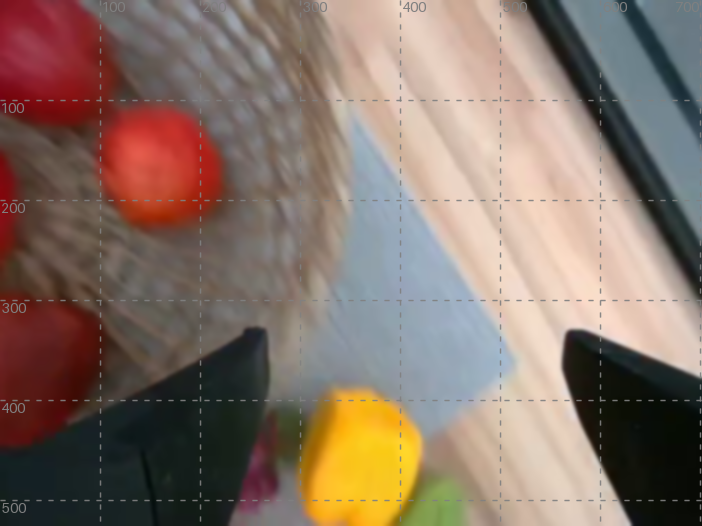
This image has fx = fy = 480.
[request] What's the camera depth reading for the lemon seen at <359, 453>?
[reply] 27.9cm.
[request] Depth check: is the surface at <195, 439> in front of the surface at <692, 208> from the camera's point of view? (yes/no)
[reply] Yes.
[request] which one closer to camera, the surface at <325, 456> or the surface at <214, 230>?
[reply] The surface at <325, 456>.
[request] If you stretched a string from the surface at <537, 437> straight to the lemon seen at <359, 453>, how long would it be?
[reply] 16.4cm.
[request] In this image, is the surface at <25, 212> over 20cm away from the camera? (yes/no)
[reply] Yes.
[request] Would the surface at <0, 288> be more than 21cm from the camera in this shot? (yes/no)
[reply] Yes.
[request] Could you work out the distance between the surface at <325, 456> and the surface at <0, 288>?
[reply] 23.3cm.
